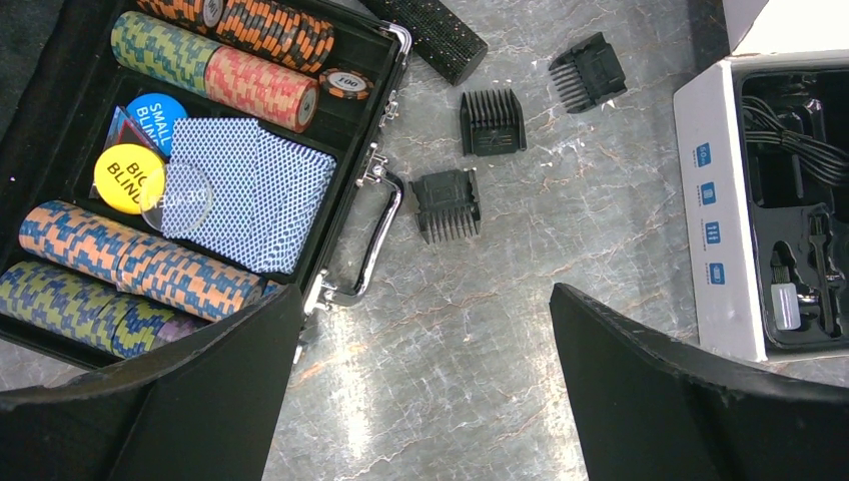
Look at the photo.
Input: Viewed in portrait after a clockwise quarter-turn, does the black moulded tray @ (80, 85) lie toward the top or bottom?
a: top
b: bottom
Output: a
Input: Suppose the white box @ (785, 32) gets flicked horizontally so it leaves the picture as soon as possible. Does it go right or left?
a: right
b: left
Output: a
